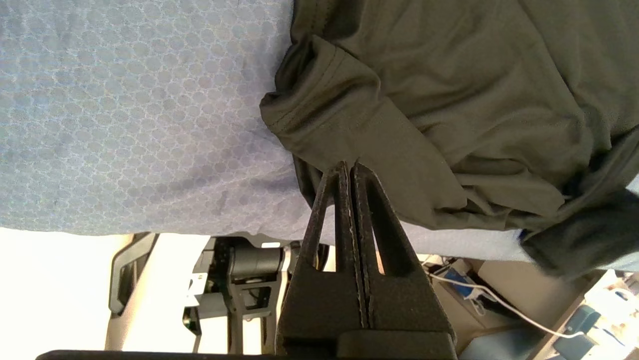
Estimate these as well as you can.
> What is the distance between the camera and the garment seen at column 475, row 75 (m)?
The camera is 0.243 metres from the garment seen at column 475, row 75.
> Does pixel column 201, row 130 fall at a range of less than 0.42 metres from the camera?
yes
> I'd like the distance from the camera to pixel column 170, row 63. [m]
I'd say 0.163 metres.
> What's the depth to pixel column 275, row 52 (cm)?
It's about 18.2 centimetres away.
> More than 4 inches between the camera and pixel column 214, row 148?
yes
